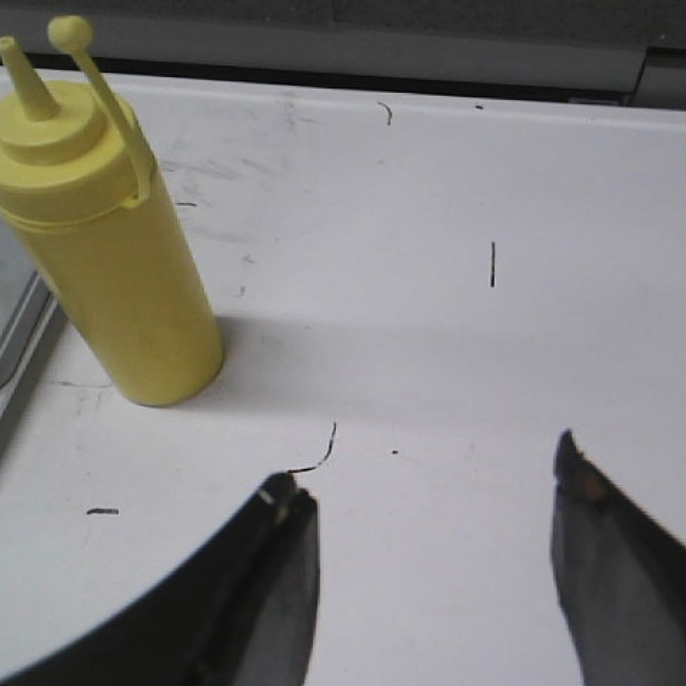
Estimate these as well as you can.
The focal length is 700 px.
Jaw opening for the bottle in centimeters? A rough figure will do. Write numbers in words.

six centimetres

